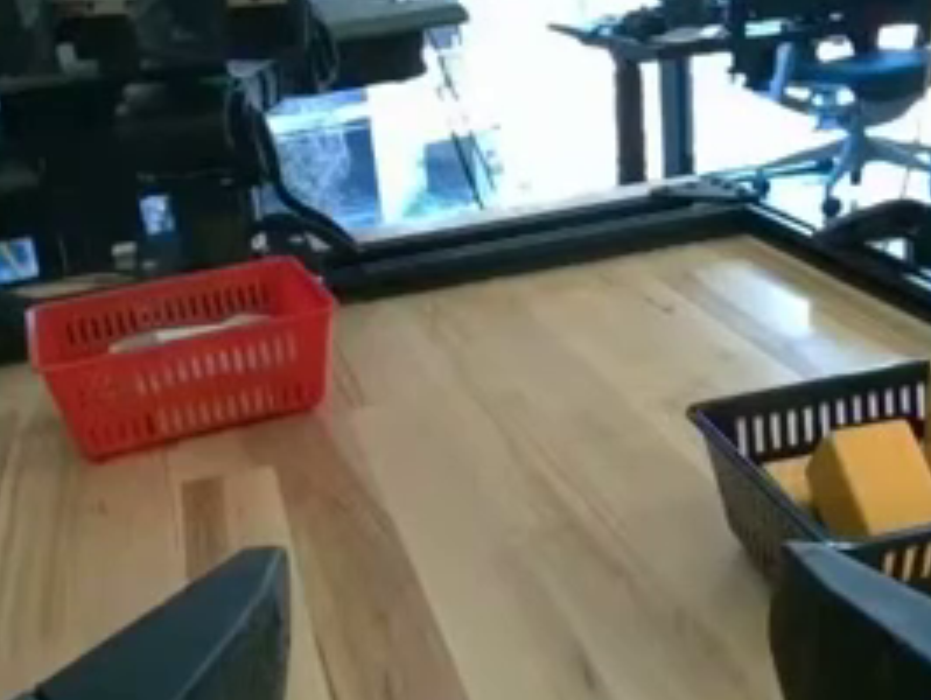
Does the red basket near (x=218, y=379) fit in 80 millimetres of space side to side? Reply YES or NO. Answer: NO
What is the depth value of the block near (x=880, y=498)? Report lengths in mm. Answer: Roughly 377 millimetres
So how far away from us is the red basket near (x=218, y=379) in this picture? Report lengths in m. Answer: Roughly 0.584 metres
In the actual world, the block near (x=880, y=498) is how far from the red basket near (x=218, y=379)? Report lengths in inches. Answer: Roughly 13.2 inches
